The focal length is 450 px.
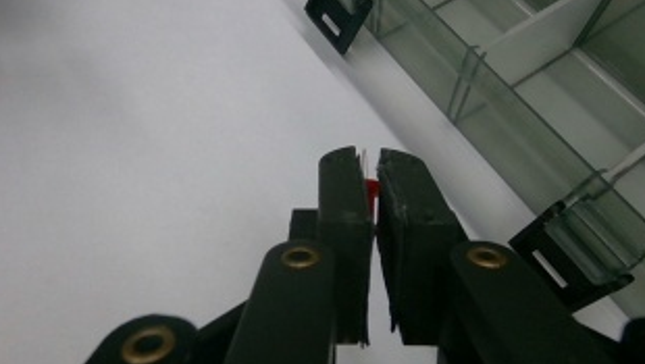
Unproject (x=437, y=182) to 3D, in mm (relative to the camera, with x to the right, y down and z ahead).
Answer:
(41, 0, 159)

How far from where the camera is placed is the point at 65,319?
5.84 inches

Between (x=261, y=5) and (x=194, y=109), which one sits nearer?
(x=194, y=109)

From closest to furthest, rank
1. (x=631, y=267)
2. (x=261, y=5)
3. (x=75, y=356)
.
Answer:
(x=631, y=267) → (x=75, y=356) → (x=261, y=5)

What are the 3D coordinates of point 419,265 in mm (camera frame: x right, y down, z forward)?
(16, 14, 75)

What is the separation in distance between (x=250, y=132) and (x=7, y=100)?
10.4 centimetres

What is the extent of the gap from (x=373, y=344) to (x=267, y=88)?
0.102m

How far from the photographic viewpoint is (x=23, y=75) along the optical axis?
0.189 meters

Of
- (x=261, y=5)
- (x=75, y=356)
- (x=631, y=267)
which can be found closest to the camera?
(x=631, y=267)

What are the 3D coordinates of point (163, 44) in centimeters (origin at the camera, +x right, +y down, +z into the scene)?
(-6.8, -5.9, 19.1)

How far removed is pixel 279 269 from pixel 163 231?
0.103 metres

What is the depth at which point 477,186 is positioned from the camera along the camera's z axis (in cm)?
15.8

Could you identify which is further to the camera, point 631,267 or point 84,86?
point 84,86

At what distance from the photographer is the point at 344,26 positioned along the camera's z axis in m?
0.169

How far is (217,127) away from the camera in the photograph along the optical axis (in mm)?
173

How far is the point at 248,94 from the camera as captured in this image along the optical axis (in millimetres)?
178

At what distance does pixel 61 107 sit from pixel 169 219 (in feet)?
0.233

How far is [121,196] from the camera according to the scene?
0.164 meters

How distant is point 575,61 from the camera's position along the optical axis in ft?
0.568

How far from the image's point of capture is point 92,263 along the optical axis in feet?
0.509

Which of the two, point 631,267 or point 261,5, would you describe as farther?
point 261,5

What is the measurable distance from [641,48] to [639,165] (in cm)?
4.0

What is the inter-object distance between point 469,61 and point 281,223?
0.262 ft
